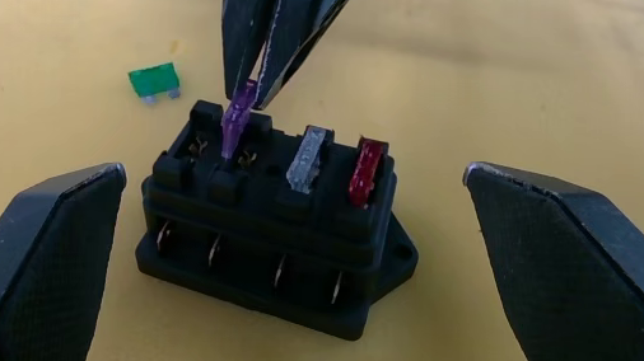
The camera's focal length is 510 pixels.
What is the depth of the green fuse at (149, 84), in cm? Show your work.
Actual size ≈ 1.8 cm
Edge pixels: (132, 88), (178, 78)
Size in the image = √((178 - 132)² + (88 - 78)²) = 47 px
Distance = focal length · actual size / size in the image = 510 · 1.8 / 47 = 19.5 cm
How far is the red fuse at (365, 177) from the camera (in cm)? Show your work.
Actual size ≈ 1.8 cm
Edge pixels: (358, 207), (375, 140)
Size in the image = √((375 - 358)² + (207 - 140)²) = 69 px
Distance = focal length · actual size / size in the image = 510 · 1.8 / 69 = 13.3 cm
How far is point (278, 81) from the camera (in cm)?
12.7
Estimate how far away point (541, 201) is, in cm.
7.7
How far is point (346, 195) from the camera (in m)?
0.12
